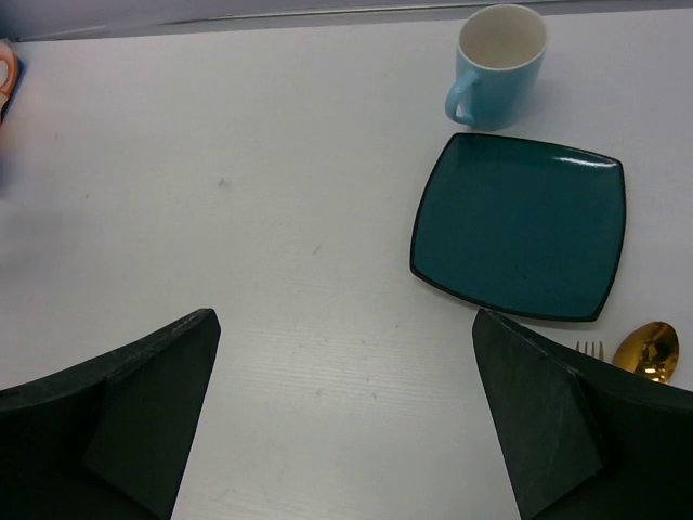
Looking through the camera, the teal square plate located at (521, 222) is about 16.3 inches away.
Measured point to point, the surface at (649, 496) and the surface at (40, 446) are 3.7 inches apart.
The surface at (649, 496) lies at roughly 2.5 inches from the camera.
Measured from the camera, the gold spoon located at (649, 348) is 13.4 inches away.
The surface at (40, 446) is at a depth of 2.6 inches.
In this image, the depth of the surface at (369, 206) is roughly 18.2 inches.
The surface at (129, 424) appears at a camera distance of 3.6 inches.
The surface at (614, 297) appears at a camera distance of 15.0 inches.
